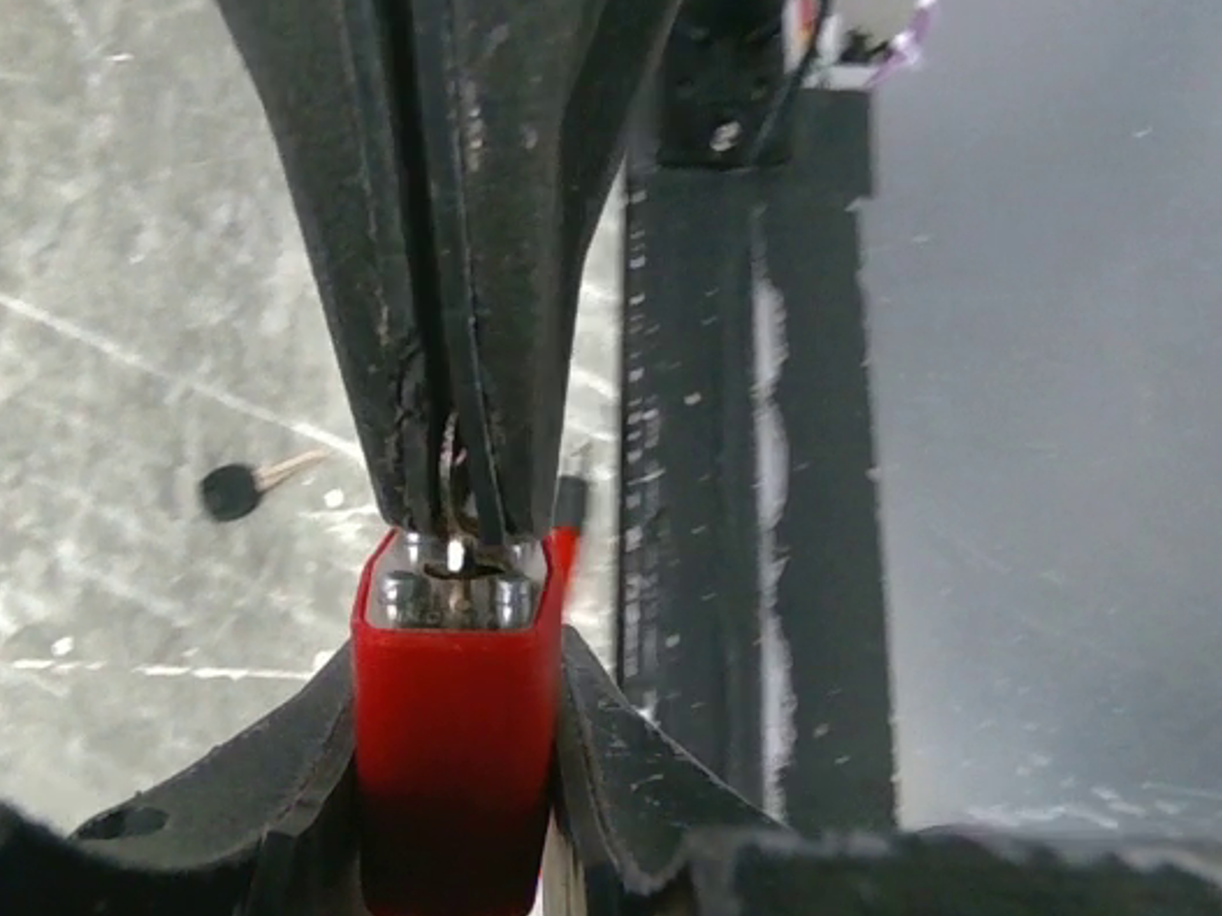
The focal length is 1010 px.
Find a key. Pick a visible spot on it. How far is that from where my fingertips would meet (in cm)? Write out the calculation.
Where the fingertips would meet: at (480, 641), depth ≈ 14.9 cm
Key: at (233, 488), depth ≈ 48.0 cm
Forward = object depth - fingertip depth = 48.0 - 14.9 = 33.1 cm
Right of the fingertips ≈ -13.2 cm
Down from the fingertips ≈ -3.4 cm
Straight-line distance = sqrt(forward^2 + right^2 + down^2) = sqrt(33.1^2 + (-13.2)^2 + (-3.4)^2) = 35.8 cm
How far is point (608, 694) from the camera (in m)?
0.110
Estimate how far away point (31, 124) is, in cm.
54.4
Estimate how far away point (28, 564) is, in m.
0.476
